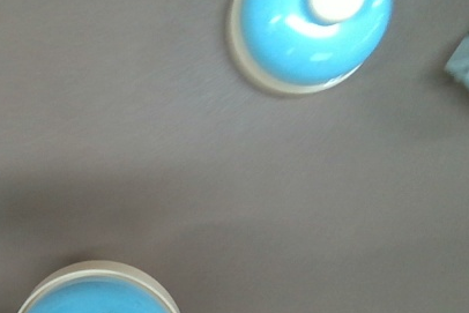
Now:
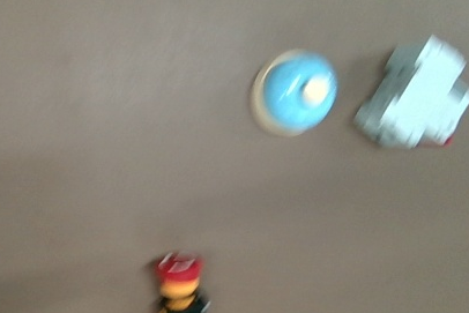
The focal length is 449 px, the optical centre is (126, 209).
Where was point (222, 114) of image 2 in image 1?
[172, 65]
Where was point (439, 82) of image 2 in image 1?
out of view
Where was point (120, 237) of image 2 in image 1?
[1, 274]
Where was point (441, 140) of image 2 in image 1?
out of view
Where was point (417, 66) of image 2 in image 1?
out of view
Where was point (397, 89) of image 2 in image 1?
out of view
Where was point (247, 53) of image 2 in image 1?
out of view
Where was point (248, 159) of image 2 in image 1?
[226, 146]
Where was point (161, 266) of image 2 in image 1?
out of view
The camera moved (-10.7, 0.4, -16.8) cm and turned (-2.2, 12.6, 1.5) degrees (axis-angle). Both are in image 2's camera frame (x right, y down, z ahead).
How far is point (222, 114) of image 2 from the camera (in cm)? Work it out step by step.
In image 1: (172, 65)
Lens distortion: small
Without the rotation = (172, 65) rotated by (2.2, -12.6, -1.5) degrees = (69, 45)
Disparity in x = 69 − 222 = -153 px
Pixels from centre = 69 − 126 = -57 px
Depth = (focal length × move right − pixels from centre × move ahead) ÷ disparity = (449 × (-10.7) − (-57) × (-16.8)) ÷ (-153) = (-4804.3 − 957.6) ÷ (-153) = -5761.9 ÷ (-153) = 37.7 cm
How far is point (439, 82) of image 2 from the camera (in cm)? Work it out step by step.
In image 1: out of view, so can't triangulate
Estimated depth ≈ 36.7 cm
